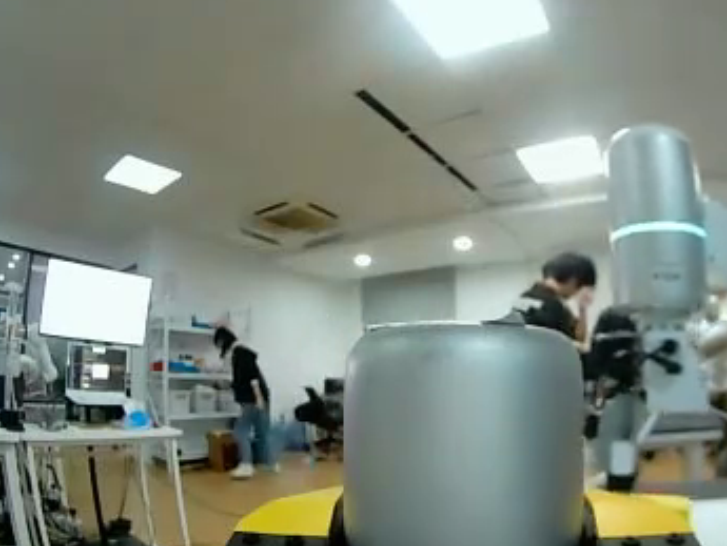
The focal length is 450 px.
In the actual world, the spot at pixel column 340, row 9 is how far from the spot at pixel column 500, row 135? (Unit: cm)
approx. 157 cm
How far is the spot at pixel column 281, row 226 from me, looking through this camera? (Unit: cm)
approx. 486 cm
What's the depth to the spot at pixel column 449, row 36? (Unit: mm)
approx. 1936 mm
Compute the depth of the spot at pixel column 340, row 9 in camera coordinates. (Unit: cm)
approx. 193 cm
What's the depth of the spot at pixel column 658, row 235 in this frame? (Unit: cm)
approx. 34 cm
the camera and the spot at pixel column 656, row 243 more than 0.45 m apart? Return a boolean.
false
